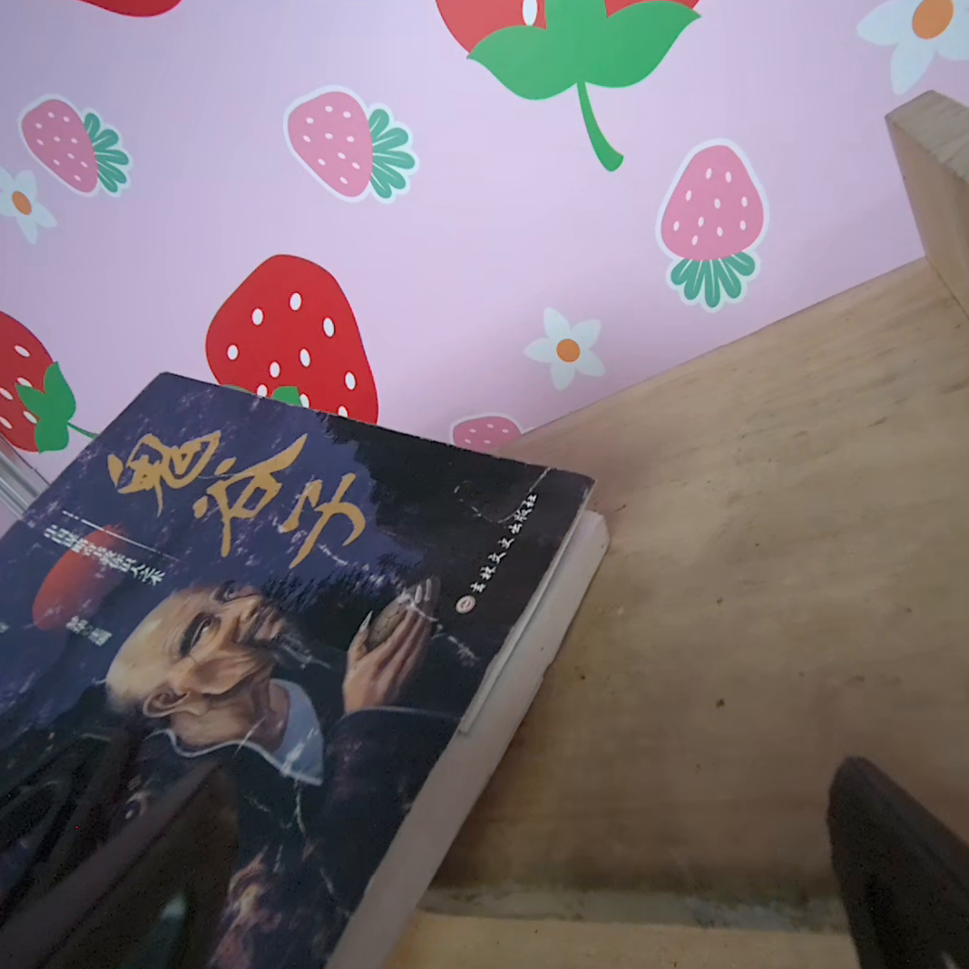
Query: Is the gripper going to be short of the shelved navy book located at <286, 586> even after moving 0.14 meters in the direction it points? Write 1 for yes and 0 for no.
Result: 0
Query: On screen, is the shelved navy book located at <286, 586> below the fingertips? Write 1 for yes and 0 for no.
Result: 0.
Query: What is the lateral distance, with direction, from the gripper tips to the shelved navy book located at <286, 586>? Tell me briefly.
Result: 0.070 meters to the left.
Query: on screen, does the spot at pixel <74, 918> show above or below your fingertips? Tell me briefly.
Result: In the image, the spot at pixel <74, 918> is below the fingertips.
